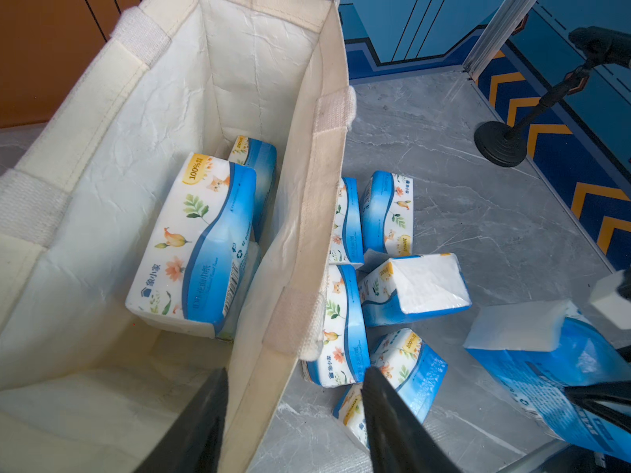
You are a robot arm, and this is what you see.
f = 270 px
Q: If I flick the tissues at 189,246 sideways toward whichever left-or-right border of the image is farthest, does it go left or right?
A: Right
Q: If this photo were printed on thin paper and viewed from the front, which side would the tissues at 189,246 be on, right or left?
A: Left
Q: If every pixel's x were replaced by width minus x, which side would the canvas bag at 62,228 land on, right or left?
A: Right
Q: If this photo were flipped top-to-bottom, on which side of centre would the canvas bag at 62,228 be: left or right?
A: Left
